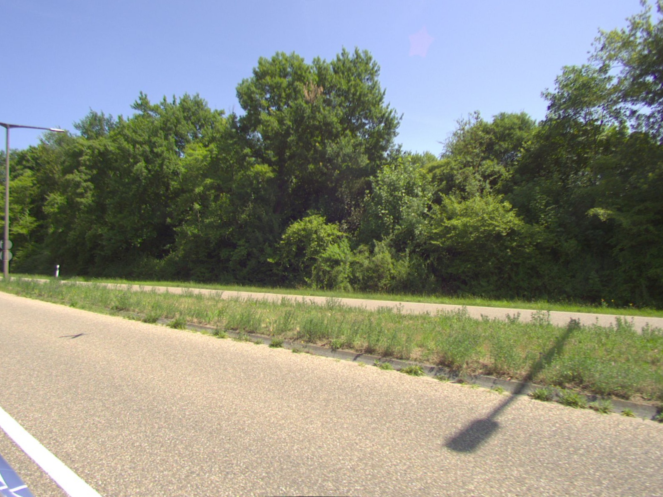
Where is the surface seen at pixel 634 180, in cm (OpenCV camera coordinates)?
(1308, -285, 1850)

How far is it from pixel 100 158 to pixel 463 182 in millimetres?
34276

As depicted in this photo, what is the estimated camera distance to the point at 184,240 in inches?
1189

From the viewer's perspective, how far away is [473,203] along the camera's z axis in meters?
20.2

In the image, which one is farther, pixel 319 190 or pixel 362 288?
pixel 319 190

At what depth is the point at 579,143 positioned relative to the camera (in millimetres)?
20040

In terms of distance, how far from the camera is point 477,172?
24.6m

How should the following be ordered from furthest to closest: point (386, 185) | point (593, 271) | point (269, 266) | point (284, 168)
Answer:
point (284, 168) → point (269, 266) → point (386, 185) → point (593, 271)

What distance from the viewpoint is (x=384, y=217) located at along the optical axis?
23042mm

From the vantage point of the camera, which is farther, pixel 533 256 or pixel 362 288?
pixel 362 288

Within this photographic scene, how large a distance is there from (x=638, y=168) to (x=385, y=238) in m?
11.4

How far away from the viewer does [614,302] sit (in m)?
16.2

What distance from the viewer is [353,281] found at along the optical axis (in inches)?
878

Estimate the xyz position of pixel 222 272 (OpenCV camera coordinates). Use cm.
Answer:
(-781, 166, 2925)

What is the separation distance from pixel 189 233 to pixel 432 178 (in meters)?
20.8

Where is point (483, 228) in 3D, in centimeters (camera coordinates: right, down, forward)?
(648, -83, 1796)

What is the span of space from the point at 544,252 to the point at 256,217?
21.0 m

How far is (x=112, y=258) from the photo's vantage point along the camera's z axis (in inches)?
1468

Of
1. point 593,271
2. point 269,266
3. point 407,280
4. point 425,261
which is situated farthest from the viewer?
point 269,266

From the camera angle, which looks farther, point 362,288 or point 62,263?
point 62,263

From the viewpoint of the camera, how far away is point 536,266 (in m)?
18.2

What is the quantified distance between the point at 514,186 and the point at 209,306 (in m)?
17.9

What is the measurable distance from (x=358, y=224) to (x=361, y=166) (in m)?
3.98
